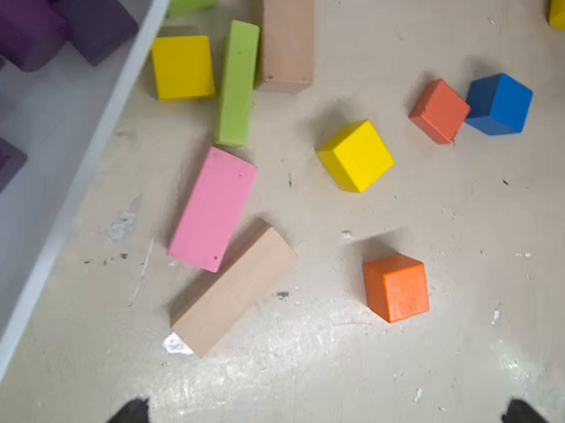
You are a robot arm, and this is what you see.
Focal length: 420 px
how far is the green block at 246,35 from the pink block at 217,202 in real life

84 millimetres

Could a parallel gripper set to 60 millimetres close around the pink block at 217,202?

yes

